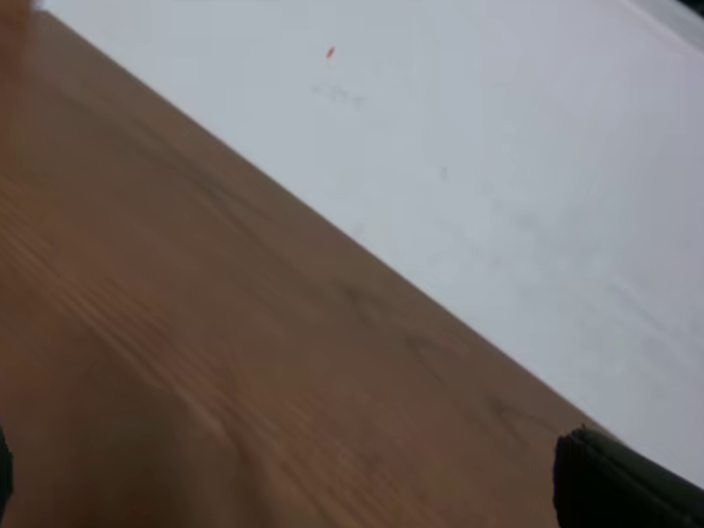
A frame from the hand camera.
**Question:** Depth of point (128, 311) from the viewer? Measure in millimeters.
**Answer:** Roughly 421mm.

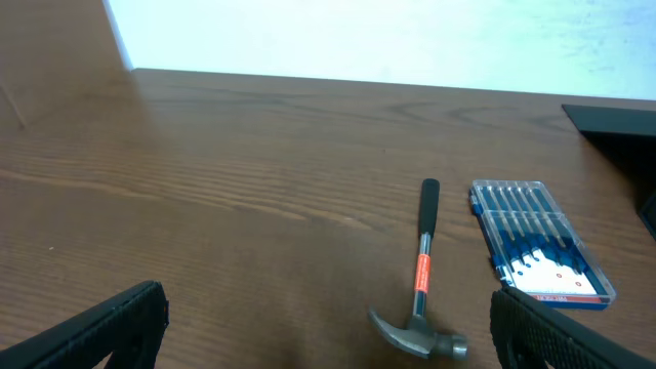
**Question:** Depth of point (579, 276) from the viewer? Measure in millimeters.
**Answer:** Roughly 254mm.

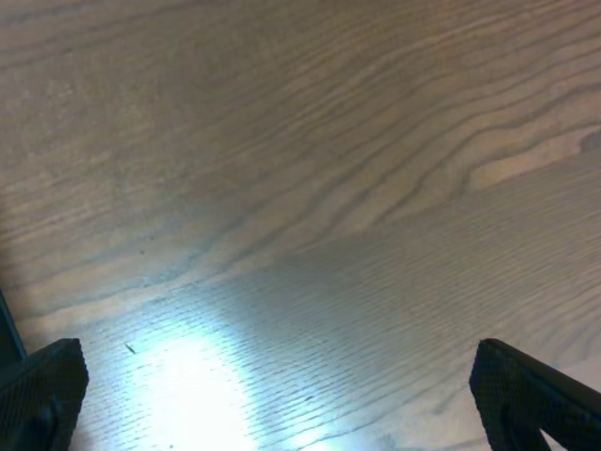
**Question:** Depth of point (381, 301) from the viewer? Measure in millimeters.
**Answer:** Roughly 336mm.

